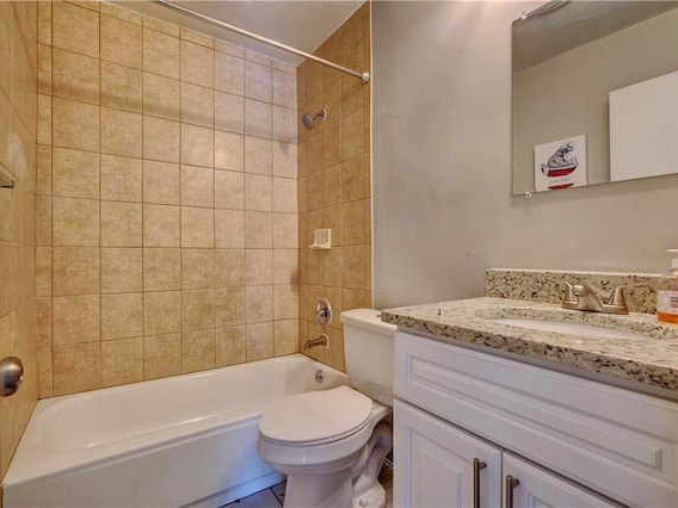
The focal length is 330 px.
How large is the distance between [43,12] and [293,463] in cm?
230

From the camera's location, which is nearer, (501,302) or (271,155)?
(501,302)

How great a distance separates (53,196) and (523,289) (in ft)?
6.83

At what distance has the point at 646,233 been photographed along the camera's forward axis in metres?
0.95

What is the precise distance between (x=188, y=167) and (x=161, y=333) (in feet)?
3.17

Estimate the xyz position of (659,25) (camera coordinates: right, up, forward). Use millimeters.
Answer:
(856, 613, 932)

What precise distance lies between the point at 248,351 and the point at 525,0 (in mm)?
2153

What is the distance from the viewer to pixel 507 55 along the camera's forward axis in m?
1.22

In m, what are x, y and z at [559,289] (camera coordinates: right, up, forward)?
(0.69, -0.11, 1.08)

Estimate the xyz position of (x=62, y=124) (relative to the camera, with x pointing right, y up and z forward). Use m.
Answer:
(-1.36, 0.64, 1.55)

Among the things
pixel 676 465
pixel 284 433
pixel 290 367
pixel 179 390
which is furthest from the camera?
pixel 290 367

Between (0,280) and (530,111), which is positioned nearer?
(0,280)

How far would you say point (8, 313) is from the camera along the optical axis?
103cm

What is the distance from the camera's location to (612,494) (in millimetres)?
550

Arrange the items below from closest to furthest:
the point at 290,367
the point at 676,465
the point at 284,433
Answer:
the point at 676,465 < the point at 284,433 < the point at 290,367

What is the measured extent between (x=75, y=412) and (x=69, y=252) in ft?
2.55

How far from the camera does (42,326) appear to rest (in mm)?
1510

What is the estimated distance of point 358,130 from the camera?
1807 mm

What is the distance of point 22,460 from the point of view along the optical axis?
1.06 metres

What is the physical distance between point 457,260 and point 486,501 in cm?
86

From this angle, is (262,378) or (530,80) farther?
(262,378)

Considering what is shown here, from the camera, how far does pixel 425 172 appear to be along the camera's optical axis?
152cm

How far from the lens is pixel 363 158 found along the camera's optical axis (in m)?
1.78
